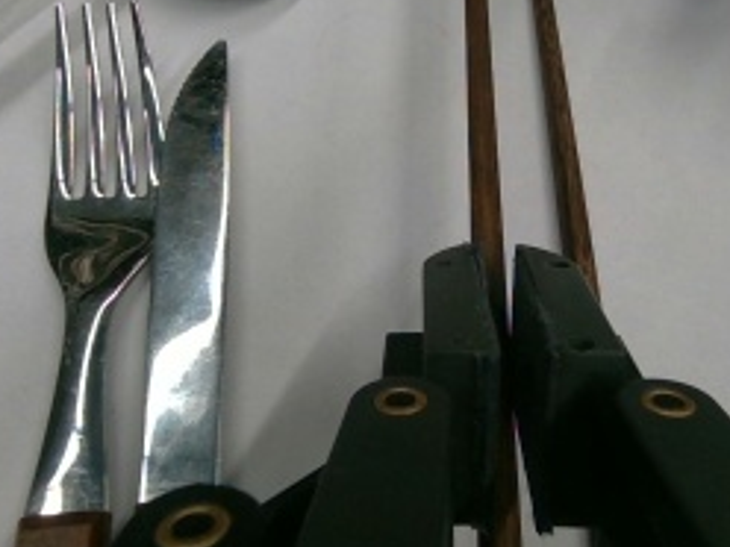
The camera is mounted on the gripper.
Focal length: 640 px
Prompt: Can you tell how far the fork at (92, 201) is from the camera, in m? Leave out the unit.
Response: 0.142

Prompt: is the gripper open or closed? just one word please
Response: closed

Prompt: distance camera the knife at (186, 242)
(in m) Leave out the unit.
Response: 0.137

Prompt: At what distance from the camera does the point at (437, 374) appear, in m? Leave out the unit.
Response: 0.078

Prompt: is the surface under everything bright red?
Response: no, it's whitish

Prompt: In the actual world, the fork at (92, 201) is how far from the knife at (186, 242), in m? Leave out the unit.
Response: 0.023

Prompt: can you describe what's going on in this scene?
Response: a dark gripper with brass-colored rings at its joints is over a white surface, with two thin brown wooden sticks running by its jaws. off to the left, a shiny metal fork and knife lie side by side.

